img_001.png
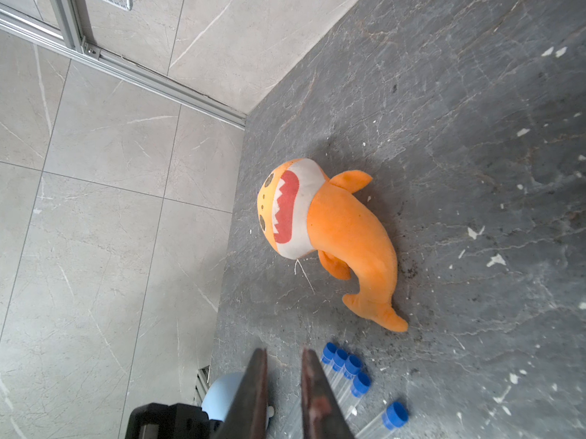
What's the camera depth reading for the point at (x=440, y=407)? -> About 19.7 cm
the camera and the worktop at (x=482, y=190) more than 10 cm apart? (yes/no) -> Yes
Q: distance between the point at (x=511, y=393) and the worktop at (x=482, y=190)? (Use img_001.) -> About 13.2 cm
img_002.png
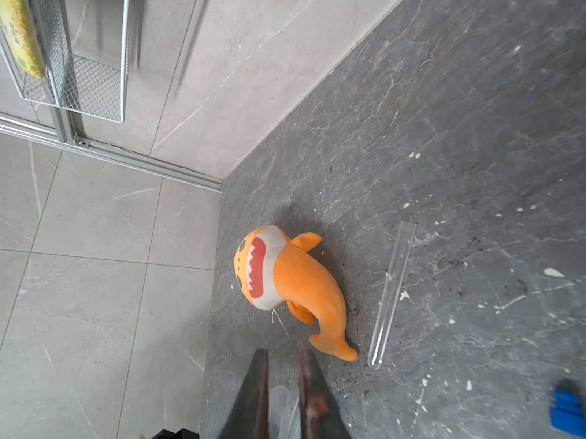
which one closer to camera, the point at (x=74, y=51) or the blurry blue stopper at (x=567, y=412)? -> The blurry blue stopper at (x=567, y=412)
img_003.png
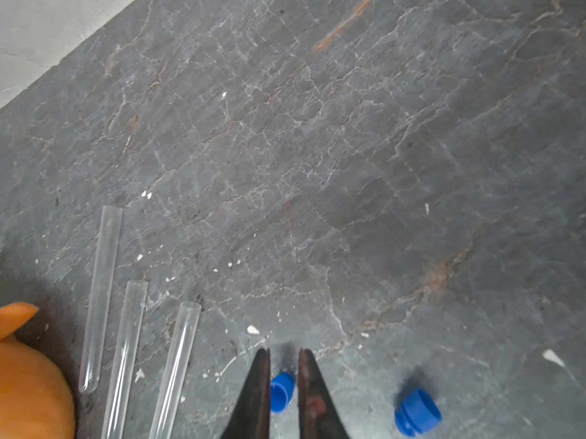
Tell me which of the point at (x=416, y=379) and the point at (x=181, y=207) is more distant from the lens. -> The point at (x=181, y=207)
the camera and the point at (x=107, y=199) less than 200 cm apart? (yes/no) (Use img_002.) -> Yes
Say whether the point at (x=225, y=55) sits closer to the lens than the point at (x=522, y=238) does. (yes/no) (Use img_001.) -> No
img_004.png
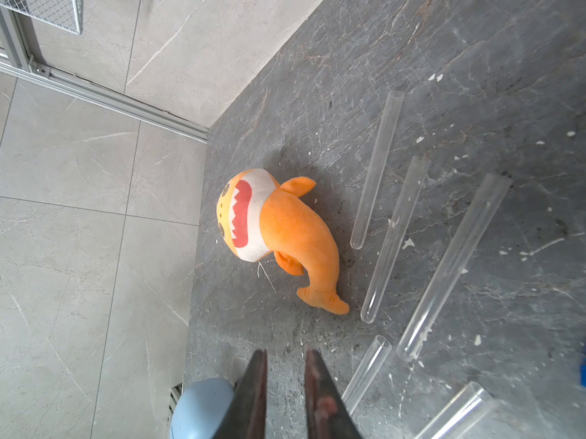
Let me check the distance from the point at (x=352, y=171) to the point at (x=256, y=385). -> About 24.5 cm
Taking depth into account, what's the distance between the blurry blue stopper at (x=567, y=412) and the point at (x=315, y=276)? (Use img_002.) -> About 21.3 cm
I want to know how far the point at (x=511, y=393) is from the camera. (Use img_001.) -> About 16.5 cm
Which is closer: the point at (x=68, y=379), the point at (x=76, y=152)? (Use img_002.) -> The point at (x=68, y=379)
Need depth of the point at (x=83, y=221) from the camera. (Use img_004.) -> About 59.1 cm
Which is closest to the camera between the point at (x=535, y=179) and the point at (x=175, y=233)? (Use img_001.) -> The point at (x=535, y=179)
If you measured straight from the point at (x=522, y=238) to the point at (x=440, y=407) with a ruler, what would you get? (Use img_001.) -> About 13.6 cm
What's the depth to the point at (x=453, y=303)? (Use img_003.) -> About 13.4 cm
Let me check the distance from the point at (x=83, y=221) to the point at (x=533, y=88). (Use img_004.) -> About 80.1 cm
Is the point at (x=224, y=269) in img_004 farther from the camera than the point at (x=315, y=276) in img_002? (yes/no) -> Yes
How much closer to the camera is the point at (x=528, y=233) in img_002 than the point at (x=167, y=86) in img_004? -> 42.7 cm
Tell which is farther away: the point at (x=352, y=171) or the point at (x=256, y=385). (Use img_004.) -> The point at (x=352, y=171)
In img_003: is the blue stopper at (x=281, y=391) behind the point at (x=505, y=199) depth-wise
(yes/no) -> No
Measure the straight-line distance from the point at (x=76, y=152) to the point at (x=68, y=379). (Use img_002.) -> About 53.3 cm
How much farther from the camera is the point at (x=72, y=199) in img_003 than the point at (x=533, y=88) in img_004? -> 8.1 cm
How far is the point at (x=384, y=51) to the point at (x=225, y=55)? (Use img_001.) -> About 39.0 cm
